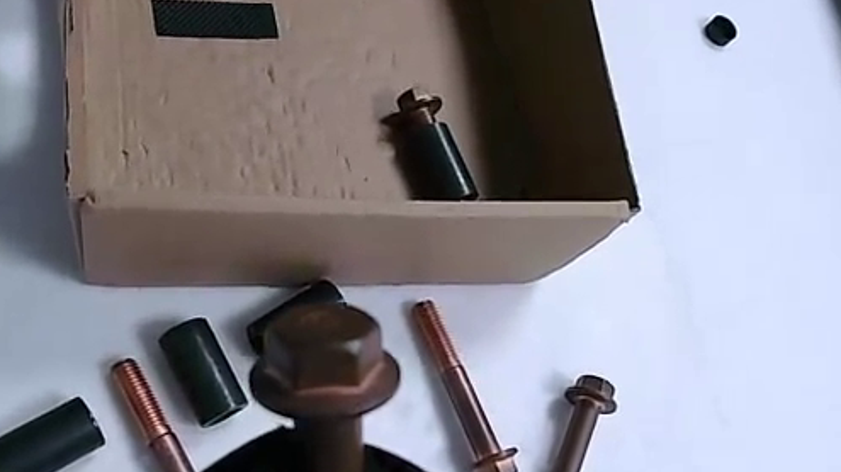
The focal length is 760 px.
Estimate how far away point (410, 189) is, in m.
0.316
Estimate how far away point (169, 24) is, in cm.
30.7
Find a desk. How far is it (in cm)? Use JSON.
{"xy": [773, 348], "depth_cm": 35.4}
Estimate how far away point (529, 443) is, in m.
0.299
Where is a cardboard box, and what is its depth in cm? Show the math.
Pixel: (333, 238)
Edges: (67, 104), (615, 104)
Apparent size = 615 - 67 = 548 px
Actual size ≈ 19.3 cm
Depth = focal length * actual size / apparent size = 760 * 19.3 / 548 = 26.8 cm
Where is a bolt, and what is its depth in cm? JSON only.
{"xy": [323, 360], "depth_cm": 11.2}
